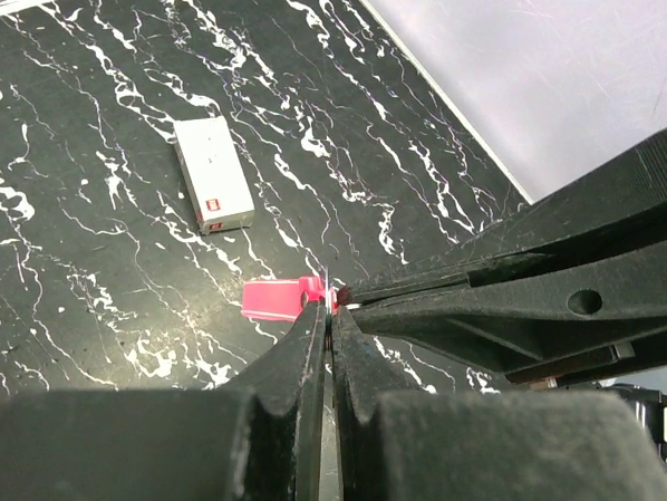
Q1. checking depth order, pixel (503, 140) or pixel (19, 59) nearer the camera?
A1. Pixel (19, 59)

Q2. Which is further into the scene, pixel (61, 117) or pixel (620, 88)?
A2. Pixel (620, 88)

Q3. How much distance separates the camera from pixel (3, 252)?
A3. About 37.9 centimeters

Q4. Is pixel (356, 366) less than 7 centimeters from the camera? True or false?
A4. False

